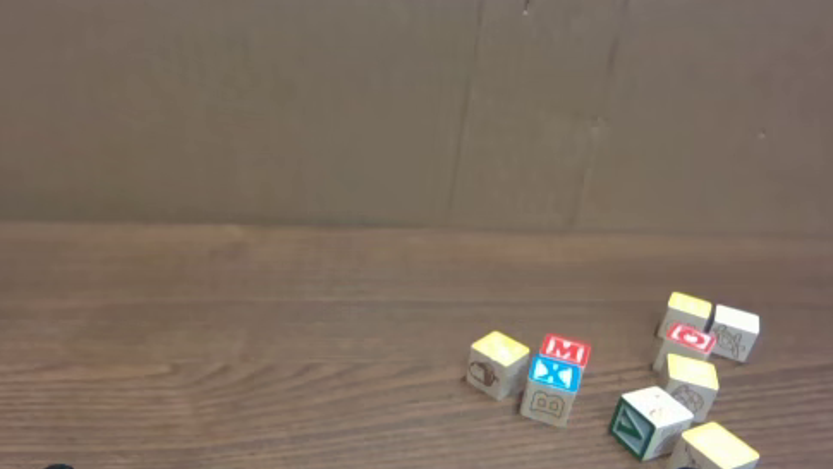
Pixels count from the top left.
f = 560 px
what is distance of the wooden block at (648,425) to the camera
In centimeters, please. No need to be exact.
Roughly 33 cm.
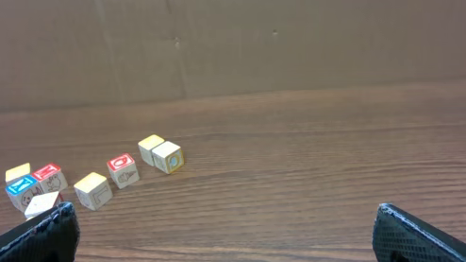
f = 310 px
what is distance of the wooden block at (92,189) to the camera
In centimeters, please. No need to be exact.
Roughly 37 cm.
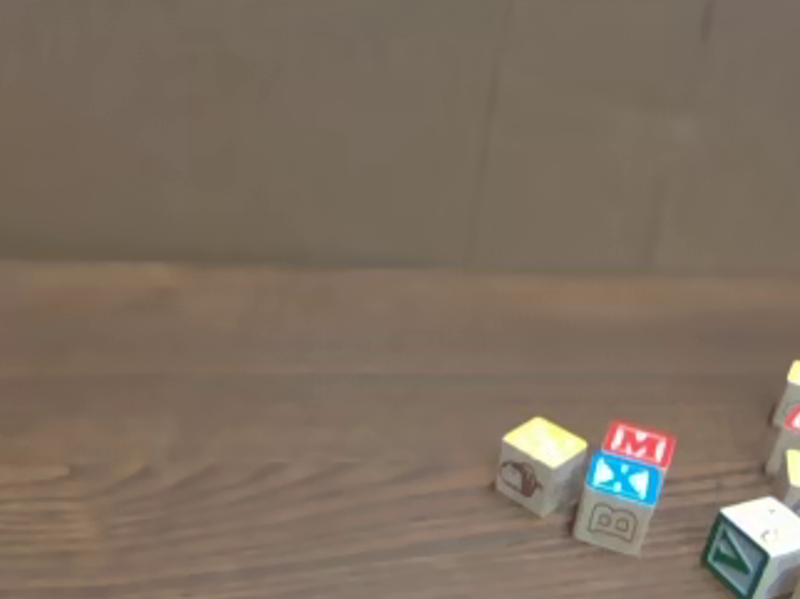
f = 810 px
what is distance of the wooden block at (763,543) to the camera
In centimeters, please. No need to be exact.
Roughly 33 cm.
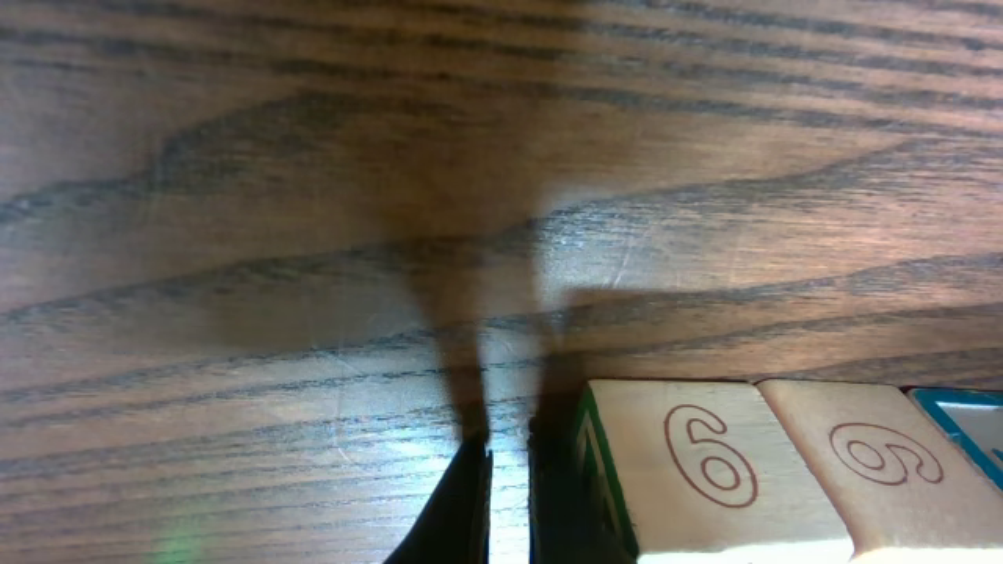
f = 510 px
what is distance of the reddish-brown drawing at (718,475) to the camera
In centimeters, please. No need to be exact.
Roughly 7 cm.
